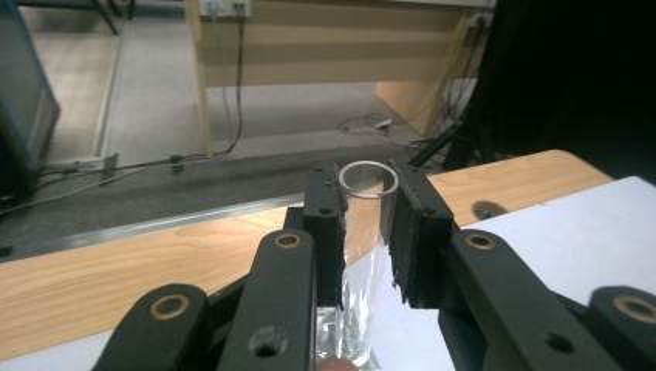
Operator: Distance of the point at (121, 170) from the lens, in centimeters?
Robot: 139.8cm
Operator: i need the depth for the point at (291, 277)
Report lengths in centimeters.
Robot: 6.2cm
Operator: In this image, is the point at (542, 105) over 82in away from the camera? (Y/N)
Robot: N
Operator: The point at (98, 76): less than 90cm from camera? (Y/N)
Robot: N
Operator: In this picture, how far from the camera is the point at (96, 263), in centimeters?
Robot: 28.3cm
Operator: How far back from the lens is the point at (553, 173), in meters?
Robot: 0.483m
